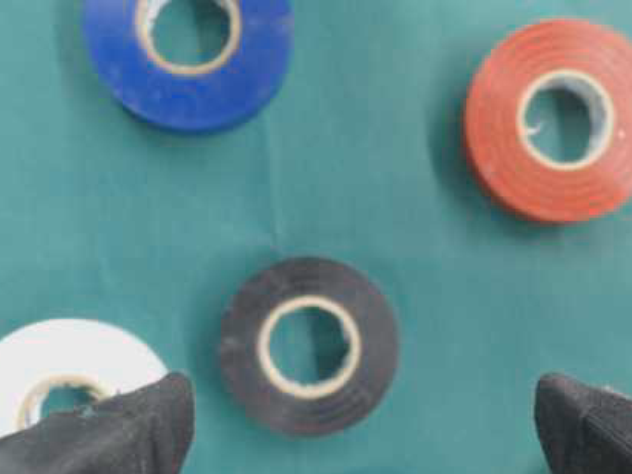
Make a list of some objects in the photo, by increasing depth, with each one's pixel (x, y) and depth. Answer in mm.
1. dark blue tape roll: [229, 94], 360 mm
2. black tape roll: [329, 407], 367 mm

